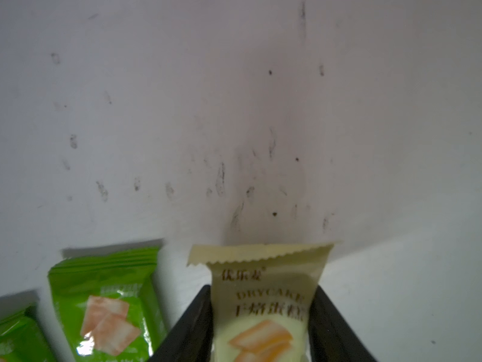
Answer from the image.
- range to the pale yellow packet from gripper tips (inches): 0.6
